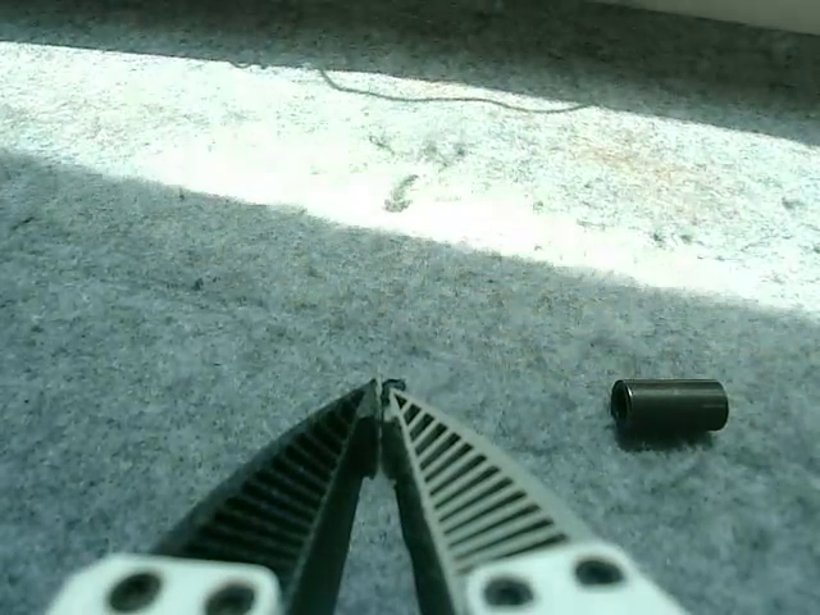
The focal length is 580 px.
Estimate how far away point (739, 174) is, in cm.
29.1
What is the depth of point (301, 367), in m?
0.216
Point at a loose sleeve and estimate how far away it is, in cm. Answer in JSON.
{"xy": [670, 404], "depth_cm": 19.6}
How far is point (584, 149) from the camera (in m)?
0.300
